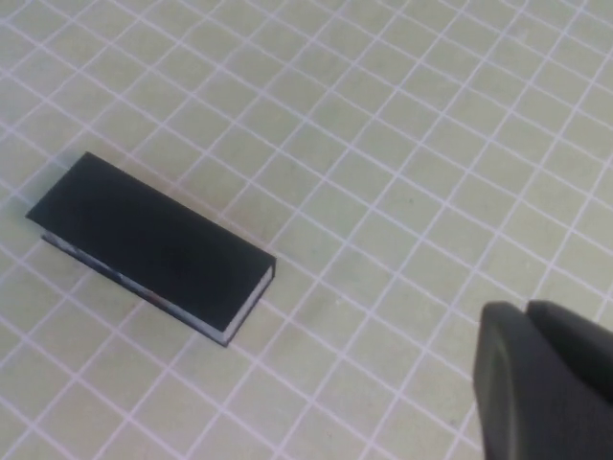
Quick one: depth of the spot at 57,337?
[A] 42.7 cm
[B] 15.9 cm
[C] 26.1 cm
A

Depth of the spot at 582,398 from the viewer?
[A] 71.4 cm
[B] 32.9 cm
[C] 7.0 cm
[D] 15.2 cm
C

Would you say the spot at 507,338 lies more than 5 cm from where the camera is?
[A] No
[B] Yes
B

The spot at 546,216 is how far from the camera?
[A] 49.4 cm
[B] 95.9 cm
A

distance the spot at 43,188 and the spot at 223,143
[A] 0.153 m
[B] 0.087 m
A

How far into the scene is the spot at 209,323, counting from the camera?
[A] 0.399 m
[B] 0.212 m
A

